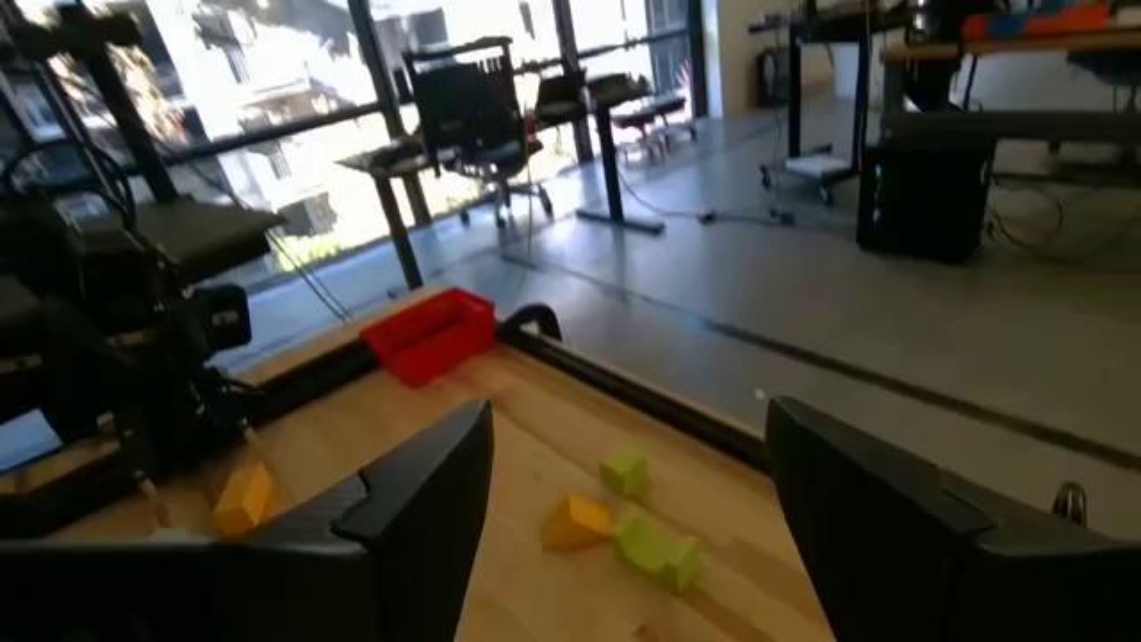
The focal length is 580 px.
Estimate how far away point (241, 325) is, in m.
0.556
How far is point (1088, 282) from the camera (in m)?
2.295
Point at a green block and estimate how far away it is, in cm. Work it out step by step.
Pixel: (624, 469)
Edge pixels: (601, 474), (648, 474)
Apparent span = 648 - 601 = 47 px
True span ≈ 4.1 cm
Distance from the camera = focal length · true span / apparent span = 580 · 4.1 / 47 = 50.6 cm
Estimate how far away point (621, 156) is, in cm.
513.5
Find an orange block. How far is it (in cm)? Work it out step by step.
Pixel: (243, 502)
Edge pixels: (223, 490), (264, 511)
Apparent span = √((264 - 223)² + (511 - 490)²) = 46 px
True span ≈ 4.3 cm
Distance from the camera = focal length · true span / apparent span = 580 · 4.3 / 46 = 54.2 cm
